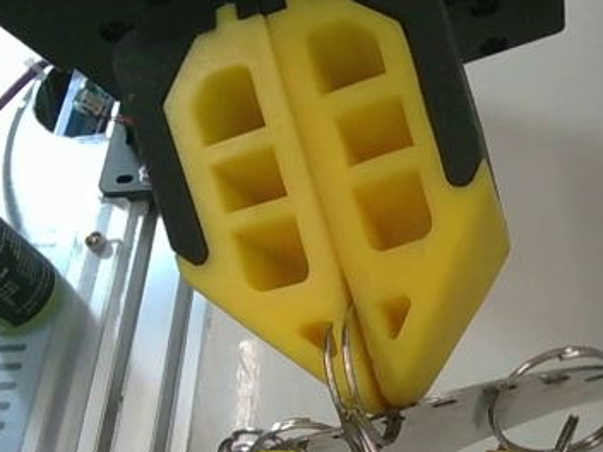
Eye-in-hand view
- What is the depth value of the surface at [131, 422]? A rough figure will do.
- 349 millimetres
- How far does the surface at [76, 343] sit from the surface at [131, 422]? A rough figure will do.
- 59 millimetres
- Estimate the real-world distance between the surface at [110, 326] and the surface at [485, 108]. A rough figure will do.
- 252 millimetres
